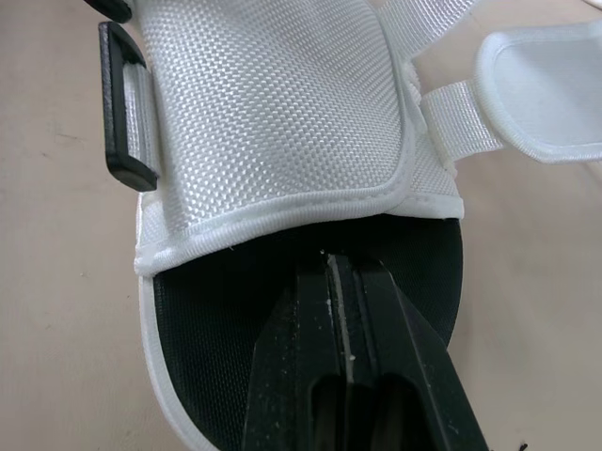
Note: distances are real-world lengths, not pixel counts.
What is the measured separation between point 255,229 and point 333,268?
18mm

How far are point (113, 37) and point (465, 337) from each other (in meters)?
0.135

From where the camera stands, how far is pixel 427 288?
11.0 cm

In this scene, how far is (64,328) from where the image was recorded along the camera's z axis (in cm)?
9.8

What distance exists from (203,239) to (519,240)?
145mm

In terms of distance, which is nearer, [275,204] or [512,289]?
[275,204]

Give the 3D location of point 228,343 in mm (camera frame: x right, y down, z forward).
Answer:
(-17, 27, 86)

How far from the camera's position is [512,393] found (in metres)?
0.123

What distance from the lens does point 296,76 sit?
0.295 ft

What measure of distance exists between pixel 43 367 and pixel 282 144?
8.3 cm

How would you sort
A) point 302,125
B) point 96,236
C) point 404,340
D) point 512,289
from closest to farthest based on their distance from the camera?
point 404,340 → point 302,125 → point 96,236 → point 512,289

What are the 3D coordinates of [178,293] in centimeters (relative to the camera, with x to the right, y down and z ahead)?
(-2.9, 1.6, 8.7)

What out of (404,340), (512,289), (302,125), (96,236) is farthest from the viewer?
(512,289)

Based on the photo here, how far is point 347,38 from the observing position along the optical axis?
10.8 cm

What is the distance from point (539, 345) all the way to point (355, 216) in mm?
103

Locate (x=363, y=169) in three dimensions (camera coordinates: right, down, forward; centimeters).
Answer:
(1.5, -1.4, 8.8)

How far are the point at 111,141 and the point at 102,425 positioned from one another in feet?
0.224

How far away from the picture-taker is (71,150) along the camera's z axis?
12.5 cm

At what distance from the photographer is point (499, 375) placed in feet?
0.408

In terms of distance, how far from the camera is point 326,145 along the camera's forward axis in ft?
0.279

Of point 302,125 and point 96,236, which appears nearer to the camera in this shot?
point 302,125

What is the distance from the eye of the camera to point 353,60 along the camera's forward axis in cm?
10.7

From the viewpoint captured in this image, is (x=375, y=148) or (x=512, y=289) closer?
(x=375, y=148)
